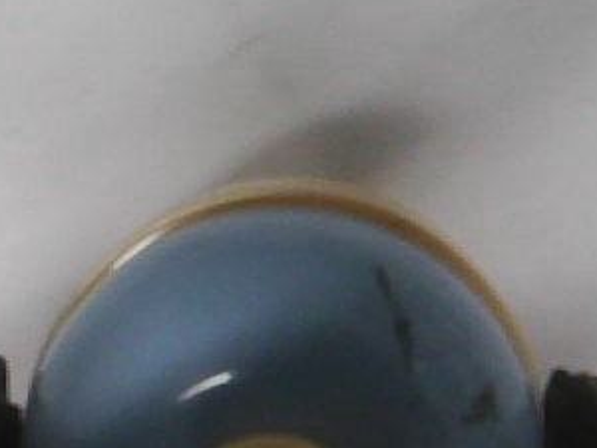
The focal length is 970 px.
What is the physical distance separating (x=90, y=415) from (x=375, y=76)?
0.300 feet

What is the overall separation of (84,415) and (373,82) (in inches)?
3.57

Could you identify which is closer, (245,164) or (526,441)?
(526,441)

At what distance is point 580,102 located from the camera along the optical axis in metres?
0.17

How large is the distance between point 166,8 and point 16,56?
0.090 ft

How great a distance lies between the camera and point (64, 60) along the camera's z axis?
171 mm

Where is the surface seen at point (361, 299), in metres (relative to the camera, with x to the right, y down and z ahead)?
(0.006, 0.007, 0.096)

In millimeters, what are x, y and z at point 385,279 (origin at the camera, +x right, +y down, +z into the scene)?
(9, 6, 99)

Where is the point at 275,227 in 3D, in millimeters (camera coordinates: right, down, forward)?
(-2, 0, 102)

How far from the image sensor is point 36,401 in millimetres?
104

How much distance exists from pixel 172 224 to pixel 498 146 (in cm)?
7.4

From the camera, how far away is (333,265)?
9.8cm

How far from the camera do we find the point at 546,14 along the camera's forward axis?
0.17 metres

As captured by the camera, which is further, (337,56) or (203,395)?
(337,56)

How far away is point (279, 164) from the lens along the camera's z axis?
17.1 centimetres

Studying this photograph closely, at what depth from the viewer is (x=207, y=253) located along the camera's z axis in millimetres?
100

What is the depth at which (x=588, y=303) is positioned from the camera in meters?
0.17

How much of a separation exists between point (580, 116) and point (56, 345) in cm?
10.0

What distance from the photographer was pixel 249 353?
0.09m

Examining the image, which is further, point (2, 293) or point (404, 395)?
point (2, 293)
